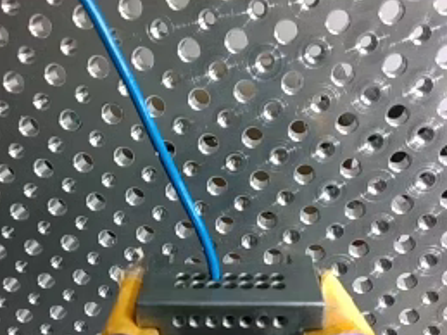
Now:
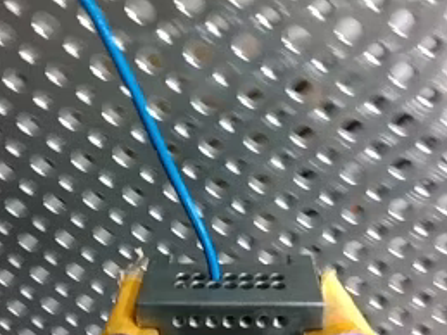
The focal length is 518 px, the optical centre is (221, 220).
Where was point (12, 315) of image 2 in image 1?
[20, 323]
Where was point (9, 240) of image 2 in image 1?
[14, 246]
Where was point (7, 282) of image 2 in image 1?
[12, 288]
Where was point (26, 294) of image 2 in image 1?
[32, 301]
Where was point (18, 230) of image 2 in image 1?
[23, 236]
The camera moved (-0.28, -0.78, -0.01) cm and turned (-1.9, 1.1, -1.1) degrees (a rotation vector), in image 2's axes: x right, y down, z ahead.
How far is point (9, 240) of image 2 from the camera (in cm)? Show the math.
In image 1: (14, 246)
Lens distortion: small
Corrected for the turn = (14, 246) rotated by (1.9, -1.1, 1.1) degrees = (2, 225)
Parallax in y = 225 - 240 = -15 px
Pixels from centre = 225 - 220 = 5 px
Depth = (focal length × move down - pixels from centre × move ahead) / parallax = (518 × (-0.78) - 5 × (-0.01)) / (-15) = (-404.04 - (-0.05)) / (-15) = -403.99 / (-15) = 26.9 cm
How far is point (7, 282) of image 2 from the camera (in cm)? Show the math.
In image 1: (12, 288)
Lens distortion: small
Corrected for the turn = (12, 288) rotated by (1.9, -1.1, 1.1) degrees = (0, 267)
Parallax in y = 267 - 282 = -15 px
Pixels from centre = 267 - 220 = 47 px
Depth = (focal length × move down - pixels from centre × move ahead) / parallax = (518 × (-0.78) - 47 × (-0.01)) / (-15) = (-404.04 - (-0.47)) / (-15) = -403.57 / (-15) = 26.9 cm
